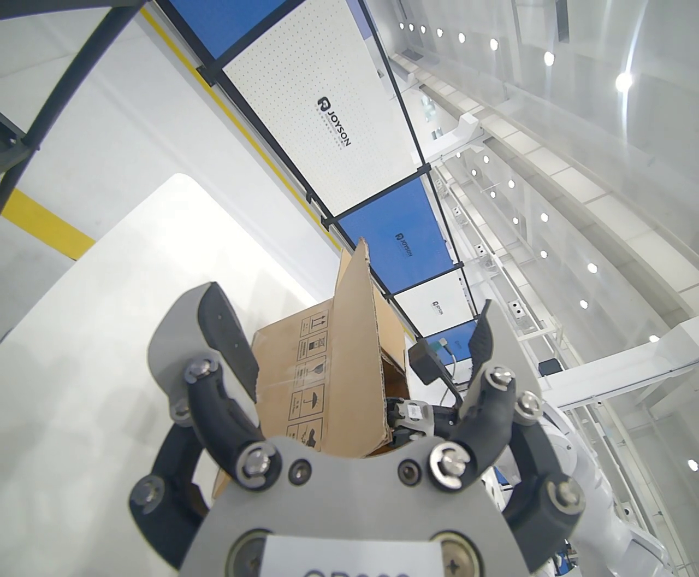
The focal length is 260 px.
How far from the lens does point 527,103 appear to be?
6104 mm

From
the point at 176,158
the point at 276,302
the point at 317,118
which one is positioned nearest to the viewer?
the point at 276,302

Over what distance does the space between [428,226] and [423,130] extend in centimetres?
614.9

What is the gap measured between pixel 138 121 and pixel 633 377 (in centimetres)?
804.5

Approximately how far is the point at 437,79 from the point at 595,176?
206.88 inches

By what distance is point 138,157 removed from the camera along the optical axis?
3.405 ft

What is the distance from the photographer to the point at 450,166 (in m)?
8.164

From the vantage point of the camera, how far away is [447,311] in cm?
396.1

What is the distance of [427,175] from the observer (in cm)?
241.6

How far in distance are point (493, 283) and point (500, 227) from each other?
2.124 meters

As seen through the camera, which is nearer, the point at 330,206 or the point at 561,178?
the point at 330,206

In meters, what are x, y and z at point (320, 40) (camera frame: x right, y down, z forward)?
(-0.235, -1.603, 1.599)

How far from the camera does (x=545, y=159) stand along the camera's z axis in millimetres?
6348

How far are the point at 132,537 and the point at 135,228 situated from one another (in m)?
0.330

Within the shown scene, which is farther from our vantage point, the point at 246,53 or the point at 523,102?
the point at 523,102

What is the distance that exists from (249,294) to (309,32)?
1970 millimetres

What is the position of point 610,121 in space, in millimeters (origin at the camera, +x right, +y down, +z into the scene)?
(4795, -3166, 4455)

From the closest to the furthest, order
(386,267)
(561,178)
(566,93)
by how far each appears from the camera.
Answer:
(386,267) < (566,93) < (561,178)

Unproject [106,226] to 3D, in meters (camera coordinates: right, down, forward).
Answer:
(-0.855, -0.212, 0.845)

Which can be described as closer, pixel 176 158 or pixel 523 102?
pixel 176 158

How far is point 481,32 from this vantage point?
5716mm

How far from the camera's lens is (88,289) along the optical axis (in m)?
0.252

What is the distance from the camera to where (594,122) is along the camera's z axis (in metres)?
4.800
